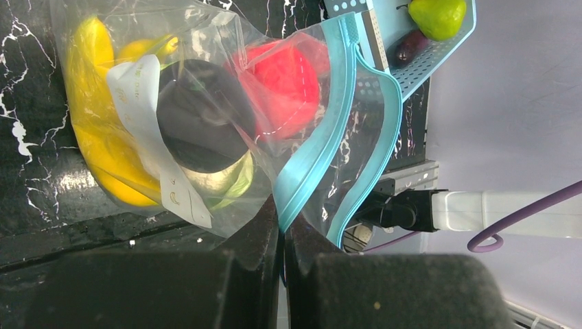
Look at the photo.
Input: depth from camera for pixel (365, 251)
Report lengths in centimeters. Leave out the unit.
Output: 60.1
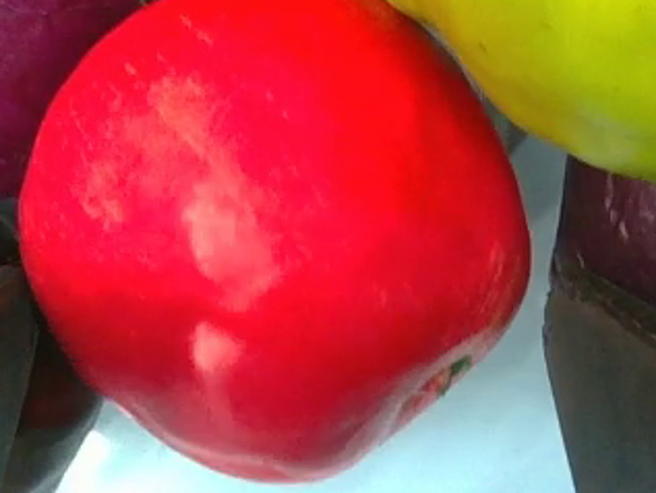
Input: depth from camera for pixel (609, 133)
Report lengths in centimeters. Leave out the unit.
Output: 9.6
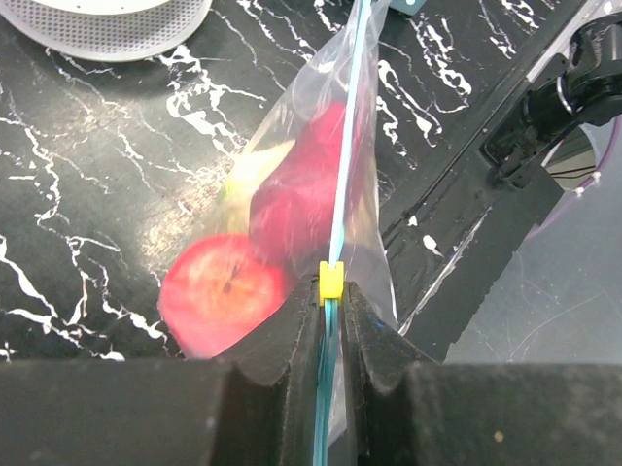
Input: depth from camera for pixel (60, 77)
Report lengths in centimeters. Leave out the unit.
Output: 37.5
